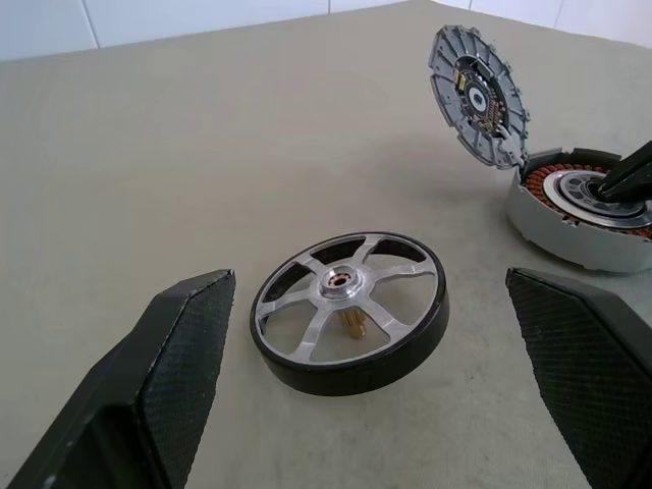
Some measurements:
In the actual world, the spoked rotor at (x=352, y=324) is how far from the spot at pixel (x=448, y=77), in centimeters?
The estimated distance from the spot at pixel (x=448, y=77) to the spoked rotor at (x=352, y=324) is 16.0 cm.
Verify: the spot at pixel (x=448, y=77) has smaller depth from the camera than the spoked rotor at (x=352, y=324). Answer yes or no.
No
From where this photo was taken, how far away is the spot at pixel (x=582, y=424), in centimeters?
Along the camera's viewing axis, the spot at pixel (x=582, y=424) is 7.3 cm out.
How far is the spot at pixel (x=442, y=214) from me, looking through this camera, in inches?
From the viewpoint of this photo, the spot at pixel (x=442, y=214) is 9.8 in away.
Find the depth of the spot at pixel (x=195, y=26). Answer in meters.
In camera coordinates, the spot at pixel (x=195, y=26) has a depth of 0.598 m.
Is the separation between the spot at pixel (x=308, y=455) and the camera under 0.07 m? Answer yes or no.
No
